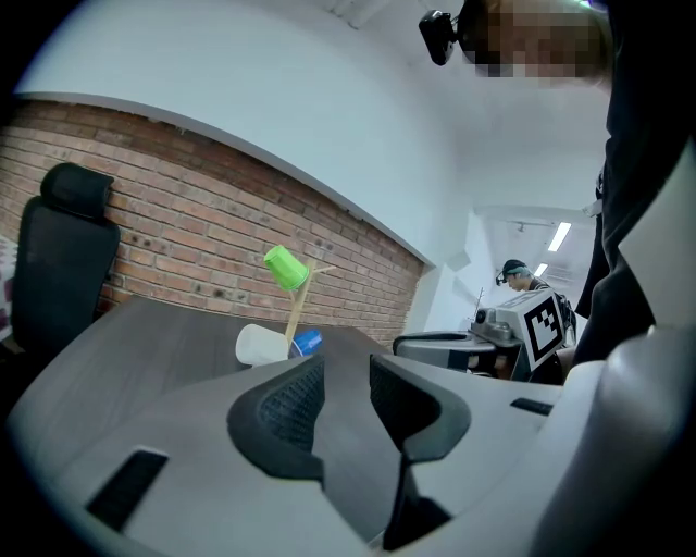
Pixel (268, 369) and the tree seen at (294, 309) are 31.0 cm apart.
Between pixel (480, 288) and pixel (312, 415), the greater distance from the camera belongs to pixel (480, 288).
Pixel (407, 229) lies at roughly 107.7 cm from the camera.
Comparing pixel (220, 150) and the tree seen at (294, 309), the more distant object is pixel (220, 150).
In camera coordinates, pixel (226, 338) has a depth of 47.2 cm.
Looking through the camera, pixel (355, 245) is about 100.8 cm away.
